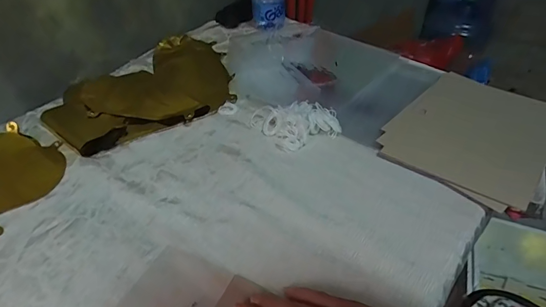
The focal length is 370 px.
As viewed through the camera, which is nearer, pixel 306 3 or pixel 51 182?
pixel 51 182

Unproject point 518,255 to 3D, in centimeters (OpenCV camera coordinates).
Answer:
(62.5, 26.1, 93.8)

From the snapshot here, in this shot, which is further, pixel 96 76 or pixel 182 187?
pixel 96 76

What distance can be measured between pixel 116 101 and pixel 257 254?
1.182 ft

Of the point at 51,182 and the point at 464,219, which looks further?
the point at 51,182

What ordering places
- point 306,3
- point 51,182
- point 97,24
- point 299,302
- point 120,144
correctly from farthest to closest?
point 306,3
point 97,24
point 120,144
point 51,182
point 299,302

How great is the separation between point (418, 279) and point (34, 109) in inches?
23.01

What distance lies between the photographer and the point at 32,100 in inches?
22.87

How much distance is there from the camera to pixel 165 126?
0.541 m

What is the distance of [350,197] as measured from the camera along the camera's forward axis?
0.421 metres

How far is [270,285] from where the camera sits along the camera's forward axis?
0.349m

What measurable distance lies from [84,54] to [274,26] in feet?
1.167

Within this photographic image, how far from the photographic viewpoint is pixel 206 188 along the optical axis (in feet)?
1.488

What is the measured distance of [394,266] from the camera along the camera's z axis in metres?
0.352

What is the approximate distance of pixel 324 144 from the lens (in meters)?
0.494

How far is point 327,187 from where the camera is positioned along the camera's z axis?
44.1 centimetres

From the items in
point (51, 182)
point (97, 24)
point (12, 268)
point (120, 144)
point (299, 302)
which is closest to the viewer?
point (299, 302)

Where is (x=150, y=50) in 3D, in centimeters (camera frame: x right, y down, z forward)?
(-23.4, -19.6, 70.2)

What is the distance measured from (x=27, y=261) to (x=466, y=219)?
46.4cm

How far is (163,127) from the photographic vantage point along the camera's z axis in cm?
54.1

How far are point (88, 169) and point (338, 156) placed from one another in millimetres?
322

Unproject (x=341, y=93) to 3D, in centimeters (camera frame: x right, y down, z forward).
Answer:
(10.8, -9.5, 58.2)

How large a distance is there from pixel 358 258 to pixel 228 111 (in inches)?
11.81
